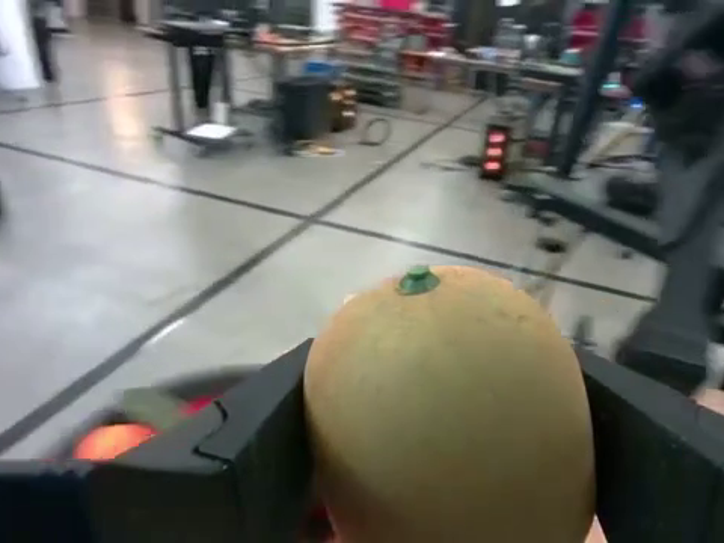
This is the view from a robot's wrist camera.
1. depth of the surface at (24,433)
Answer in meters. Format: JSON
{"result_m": 1.574}
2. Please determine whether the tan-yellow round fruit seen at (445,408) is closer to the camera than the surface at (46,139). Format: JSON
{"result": true}
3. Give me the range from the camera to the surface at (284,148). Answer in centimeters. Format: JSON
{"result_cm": 427.1}
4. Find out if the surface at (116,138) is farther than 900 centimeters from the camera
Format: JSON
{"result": false}
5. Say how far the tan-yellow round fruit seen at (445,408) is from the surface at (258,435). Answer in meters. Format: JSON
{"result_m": 0.026}
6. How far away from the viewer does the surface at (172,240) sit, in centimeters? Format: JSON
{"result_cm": 270.8}
